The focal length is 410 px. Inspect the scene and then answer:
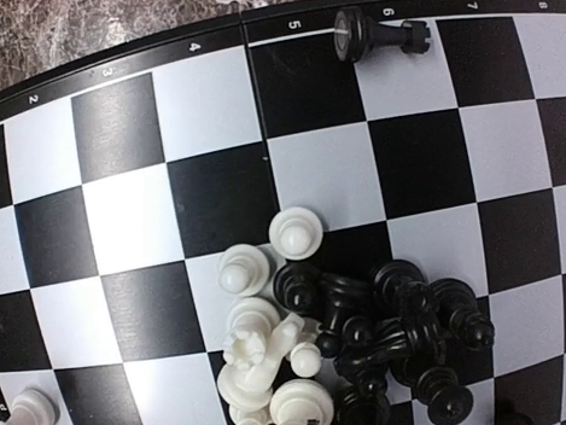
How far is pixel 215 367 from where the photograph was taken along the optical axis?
129 millimetres

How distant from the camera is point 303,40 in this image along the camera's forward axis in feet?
0.411

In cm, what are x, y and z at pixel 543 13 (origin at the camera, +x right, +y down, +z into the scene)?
(9.6, -7.6, 12.2)

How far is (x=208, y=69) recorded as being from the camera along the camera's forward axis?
0.415ft

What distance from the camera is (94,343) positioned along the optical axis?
130 mm

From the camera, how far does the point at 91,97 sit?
128 mm

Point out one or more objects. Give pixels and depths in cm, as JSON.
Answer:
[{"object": "white pawn", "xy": [17, 417], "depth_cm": 11.7}]

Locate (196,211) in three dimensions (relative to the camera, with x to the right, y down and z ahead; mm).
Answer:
(-27, 0, 128)

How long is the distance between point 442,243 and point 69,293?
0.418 ft

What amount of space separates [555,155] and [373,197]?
0.070 metres

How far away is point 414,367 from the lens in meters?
0.112

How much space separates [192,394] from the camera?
12.9 centimetres

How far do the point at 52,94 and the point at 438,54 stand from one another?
0.439 ft

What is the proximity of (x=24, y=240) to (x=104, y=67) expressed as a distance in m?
0.068

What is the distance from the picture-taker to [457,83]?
0.124 meters
